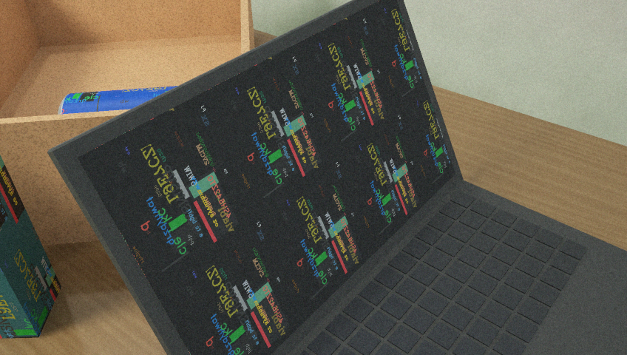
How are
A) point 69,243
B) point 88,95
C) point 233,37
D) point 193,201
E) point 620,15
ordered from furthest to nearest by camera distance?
point 233,37 → point 620,15 → point 88,95 → point 69,243 → point 193,201

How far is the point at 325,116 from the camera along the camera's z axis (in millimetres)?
389

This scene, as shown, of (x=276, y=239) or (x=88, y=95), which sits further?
(x=88, y=95)

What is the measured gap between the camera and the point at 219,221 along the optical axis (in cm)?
32.9

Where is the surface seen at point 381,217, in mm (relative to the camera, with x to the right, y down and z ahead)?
(52, 30, 425)

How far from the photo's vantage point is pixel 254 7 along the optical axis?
978 mm

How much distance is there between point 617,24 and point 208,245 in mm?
559

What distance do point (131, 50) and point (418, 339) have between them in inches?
22.19

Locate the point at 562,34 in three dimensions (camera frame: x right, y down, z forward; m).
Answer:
(0.306, -0.176, 0.679)

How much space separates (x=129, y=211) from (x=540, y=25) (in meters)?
0.588

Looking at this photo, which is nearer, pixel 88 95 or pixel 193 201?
pixel 193 201

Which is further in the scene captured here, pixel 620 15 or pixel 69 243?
pixel 620 15

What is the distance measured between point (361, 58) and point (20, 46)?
50.0cm

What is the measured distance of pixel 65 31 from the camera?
29.50 inches

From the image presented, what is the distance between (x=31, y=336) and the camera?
15.30 inches

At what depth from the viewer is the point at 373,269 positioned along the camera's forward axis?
418mm

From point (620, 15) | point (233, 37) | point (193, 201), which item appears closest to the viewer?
point (193, 201)

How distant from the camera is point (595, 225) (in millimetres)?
467

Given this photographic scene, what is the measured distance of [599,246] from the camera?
0.432 meters

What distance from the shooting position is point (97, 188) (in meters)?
0.281

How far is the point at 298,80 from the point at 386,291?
0.163m

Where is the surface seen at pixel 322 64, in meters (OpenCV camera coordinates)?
(0.006, -0.079, 0.387)

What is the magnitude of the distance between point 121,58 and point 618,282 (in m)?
0.619
